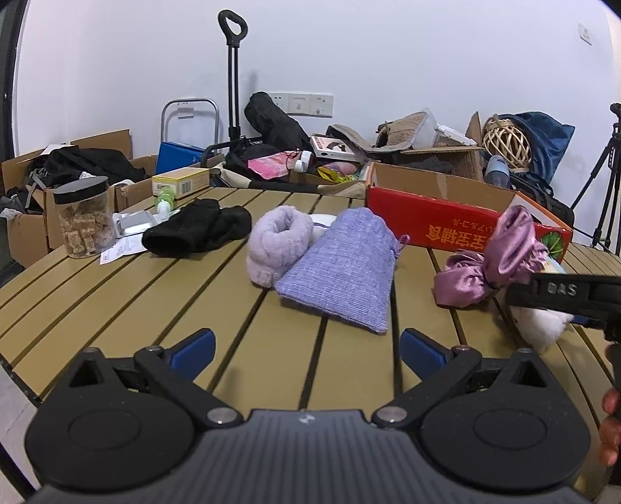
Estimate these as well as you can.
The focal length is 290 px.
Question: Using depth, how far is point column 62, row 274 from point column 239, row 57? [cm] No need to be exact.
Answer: Roughly 108 centimetres

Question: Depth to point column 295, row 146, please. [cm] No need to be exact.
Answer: Roughly 91 centimetres

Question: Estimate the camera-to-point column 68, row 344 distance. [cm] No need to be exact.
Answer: Roughly 17 centimetres

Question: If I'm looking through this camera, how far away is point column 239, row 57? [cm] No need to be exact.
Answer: Roughly 95 centimetres

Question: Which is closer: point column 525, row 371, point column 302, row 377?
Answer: Point column 525, row 371

